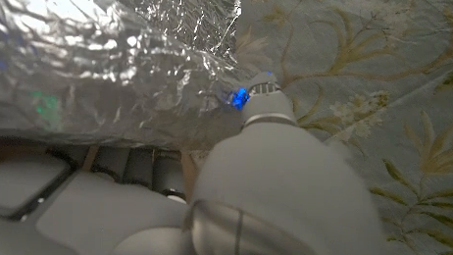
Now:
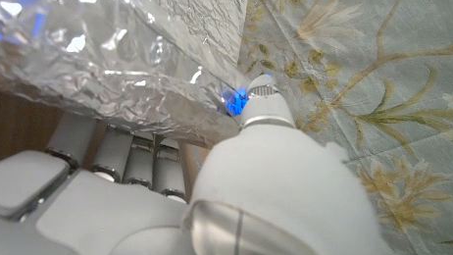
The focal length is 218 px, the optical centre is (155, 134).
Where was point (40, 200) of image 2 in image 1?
on the gripper
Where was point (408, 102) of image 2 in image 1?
[309, 113]
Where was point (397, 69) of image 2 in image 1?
[298, 87]
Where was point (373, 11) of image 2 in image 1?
[275, 42]
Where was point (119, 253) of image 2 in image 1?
moved
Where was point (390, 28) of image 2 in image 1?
[289, 56]
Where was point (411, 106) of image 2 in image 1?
[311, 116]
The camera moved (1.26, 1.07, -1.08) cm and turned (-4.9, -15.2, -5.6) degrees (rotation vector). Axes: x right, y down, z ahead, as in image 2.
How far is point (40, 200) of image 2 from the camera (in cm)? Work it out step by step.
Same point in image 1: it moves with the camera, so can't triangulate
Depth ≈ 6.5 cm
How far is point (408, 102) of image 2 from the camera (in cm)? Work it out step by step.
Same point in image 1: (309, 113)
Lens distortion: small
Without the rotation = (309, 113) rotated by (4.9, 15.2, 5.6) degrees = (424, 108)
Disparity in x = 424 - 408 = 16 px
Pixels from centre = 424 - 155 = 269 px
Depth = (focal length × move right - pixels from centre × move ahead) / disparity = (218 × 1.26 - 269 × (-1.08)) / 16 = (274.68 - (-290.52)) / 16 = 565.2 / 16 = 35.3 cm
